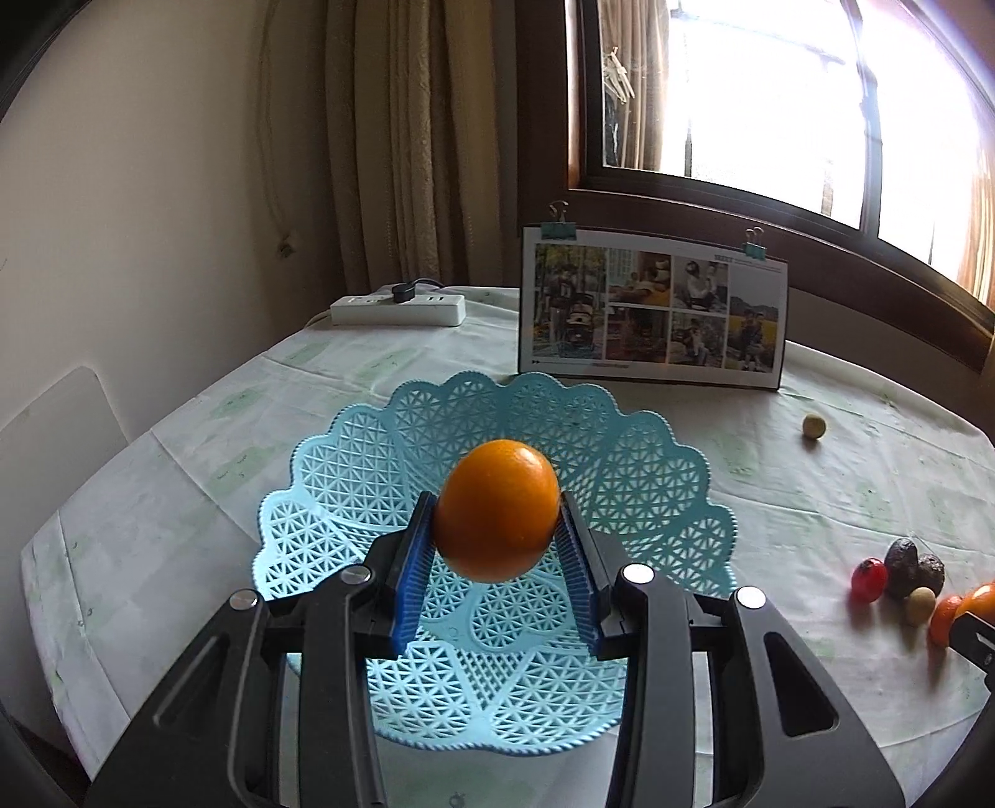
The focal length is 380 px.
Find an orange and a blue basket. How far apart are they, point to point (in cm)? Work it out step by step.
Orange: at (496, 510), depth ~ 10.5 cm
Blue basket: at (653, 472), depth ~ 19.8 cm
Difference across the image ~ 8.9 cm
Depth difference = 19.8 - 10.5 = 9.3 cm
Total distance = sqrt(difference across the image**2 + depth difference**2) = sqrt(8.9**2 + 9.3**2) = 12.9 cm
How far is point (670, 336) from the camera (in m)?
0.339
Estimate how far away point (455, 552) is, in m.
0.107
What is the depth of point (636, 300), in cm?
33.3
